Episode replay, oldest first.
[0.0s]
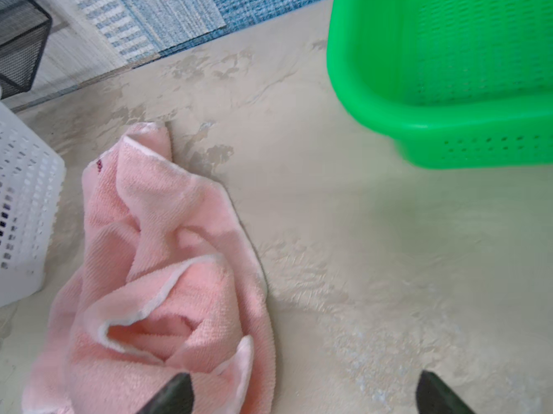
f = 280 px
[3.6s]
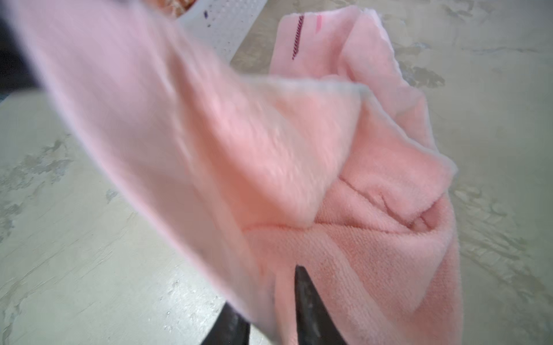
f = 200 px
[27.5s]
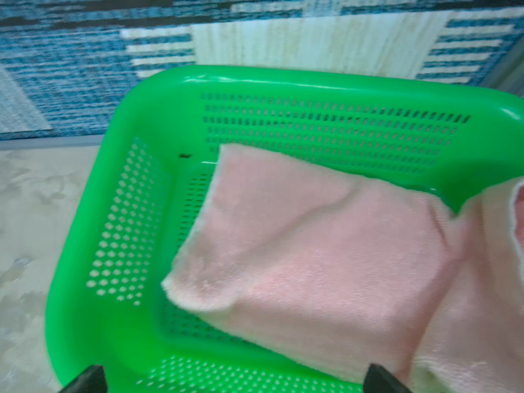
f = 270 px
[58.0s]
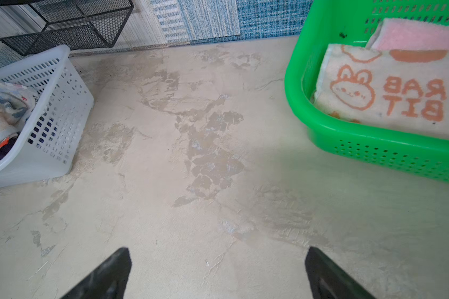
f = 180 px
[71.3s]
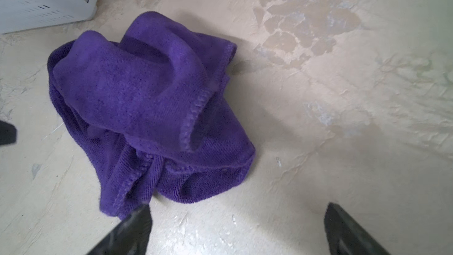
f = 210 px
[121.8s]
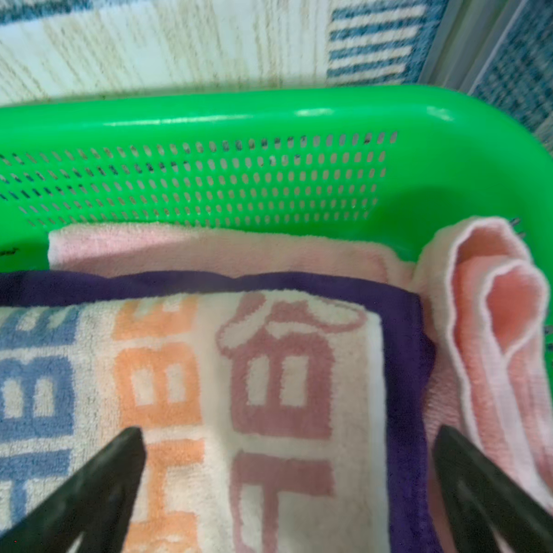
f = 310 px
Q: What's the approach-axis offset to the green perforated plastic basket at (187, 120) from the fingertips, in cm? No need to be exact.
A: I'd say 11 cm.
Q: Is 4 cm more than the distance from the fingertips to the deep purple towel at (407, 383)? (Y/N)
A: N
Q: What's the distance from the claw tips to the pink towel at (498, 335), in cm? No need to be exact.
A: Something like 10 cm.
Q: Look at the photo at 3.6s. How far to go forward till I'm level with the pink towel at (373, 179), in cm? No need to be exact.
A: Roughly 8 cm ahead of the tips.
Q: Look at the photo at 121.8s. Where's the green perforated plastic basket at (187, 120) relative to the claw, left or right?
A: Left, no doubt.
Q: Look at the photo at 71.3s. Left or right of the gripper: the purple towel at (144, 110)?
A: It's left for the purple towel at (144, 110).
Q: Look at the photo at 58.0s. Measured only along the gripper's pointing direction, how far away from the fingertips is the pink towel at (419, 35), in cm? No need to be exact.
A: About 21 cm.
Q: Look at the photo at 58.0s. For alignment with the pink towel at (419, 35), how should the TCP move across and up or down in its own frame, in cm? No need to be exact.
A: Jog 27 cm right and 12 cm up.
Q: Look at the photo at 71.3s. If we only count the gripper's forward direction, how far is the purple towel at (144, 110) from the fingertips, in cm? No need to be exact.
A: Close to 4 cm.
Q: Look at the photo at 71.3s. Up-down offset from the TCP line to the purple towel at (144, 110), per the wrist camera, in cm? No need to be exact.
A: Moving 3 cm up aligns it.
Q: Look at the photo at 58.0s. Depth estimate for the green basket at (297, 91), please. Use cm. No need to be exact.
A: 18 cm, roughly.
